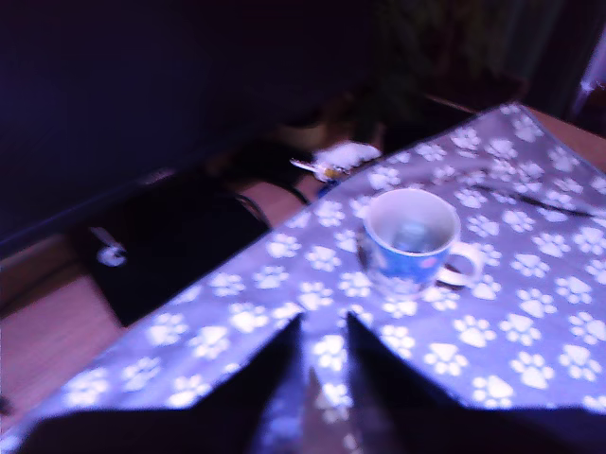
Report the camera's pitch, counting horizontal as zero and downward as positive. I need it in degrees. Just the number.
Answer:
49
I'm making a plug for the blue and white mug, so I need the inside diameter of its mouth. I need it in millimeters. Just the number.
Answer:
78
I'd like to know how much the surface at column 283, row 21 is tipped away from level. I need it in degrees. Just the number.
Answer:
89
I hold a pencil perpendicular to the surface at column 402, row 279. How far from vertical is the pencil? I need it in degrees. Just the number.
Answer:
87
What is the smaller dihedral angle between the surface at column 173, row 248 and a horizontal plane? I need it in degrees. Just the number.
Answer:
1
